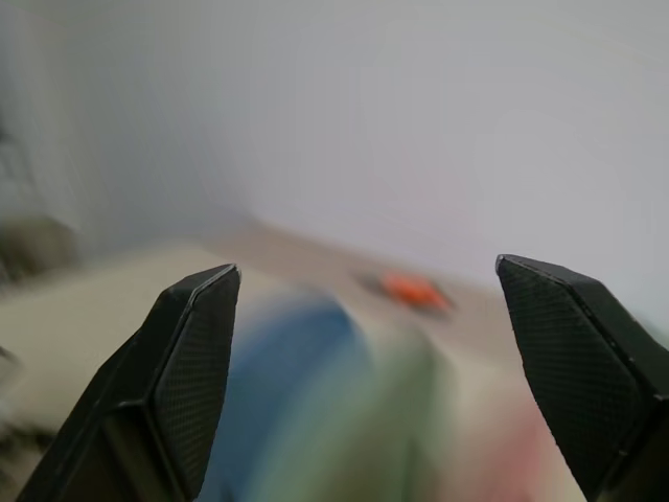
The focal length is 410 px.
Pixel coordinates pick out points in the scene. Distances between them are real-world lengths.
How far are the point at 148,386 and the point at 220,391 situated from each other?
0.028m

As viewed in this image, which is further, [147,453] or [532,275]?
[532,275]

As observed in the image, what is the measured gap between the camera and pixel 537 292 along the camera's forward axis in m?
0.082

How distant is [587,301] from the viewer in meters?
0.069

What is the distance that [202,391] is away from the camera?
73 mm

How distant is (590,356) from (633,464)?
1.6 cm

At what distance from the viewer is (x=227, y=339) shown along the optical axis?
9.0cm

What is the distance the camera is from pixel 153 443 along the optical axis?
58mm

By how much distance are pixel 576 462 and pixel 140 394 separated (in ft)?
0.236

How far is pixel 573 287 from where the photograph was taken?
0.072 metres

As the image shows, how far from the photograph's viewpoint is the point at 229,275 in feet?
0.297

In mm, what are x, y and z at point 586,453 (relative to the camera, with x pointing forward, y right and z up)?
(68, 43, -34)

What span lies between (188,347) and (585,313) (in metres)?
0.066

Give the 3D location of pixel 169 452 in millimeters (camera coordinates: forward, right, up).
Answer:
(61, -24, -30)

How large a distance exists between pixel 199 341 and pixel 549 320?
65 mm

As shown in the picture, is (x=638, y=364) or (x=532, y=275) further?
(x=532, y=275)

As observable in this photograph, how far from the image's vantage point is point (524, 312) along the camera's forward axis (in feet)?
0.291

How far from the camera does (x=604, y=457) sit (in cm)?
6.4

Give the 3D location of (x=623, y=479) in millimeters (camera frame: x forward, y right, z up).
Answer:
(61, 44, -34)

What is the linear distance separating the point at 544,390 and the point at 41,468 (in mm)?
84
